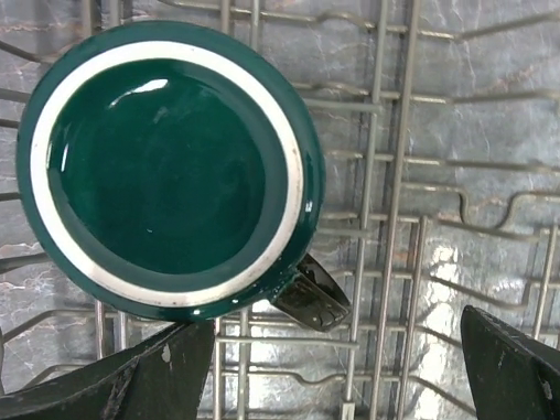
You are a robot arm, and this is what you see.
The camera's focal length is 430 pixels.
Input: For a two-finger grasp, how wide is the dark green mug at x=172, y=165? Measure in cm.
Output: 7.8
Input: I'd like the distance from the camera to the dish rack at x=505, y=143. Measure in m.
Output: 0.216
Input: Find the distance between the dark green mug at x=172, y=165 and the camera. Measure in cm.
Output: 11.5
